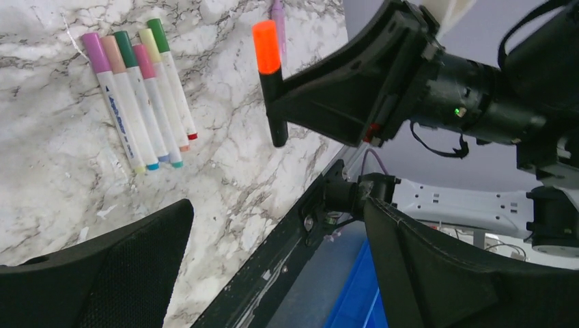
Question: Which has the larger distance to the camera, the spot at [291, 204] or the spot at [93, 93]?
Answer: spot at [291, 204]

Question: Relative to the camera, is the spot at [311, 264] nearer than the spot at [194, 171]?
Answer: No

Question: For this image, is the camera closer to the spot at [535, 229] or not, when compared with the spot at [38, 244]?
Answer: No

Question: Find the real distance, not the image one, between the spot at [194, 171] and the spot at [311, 264]. Measure in cm. Leave out the unit.
Answer: 34.4

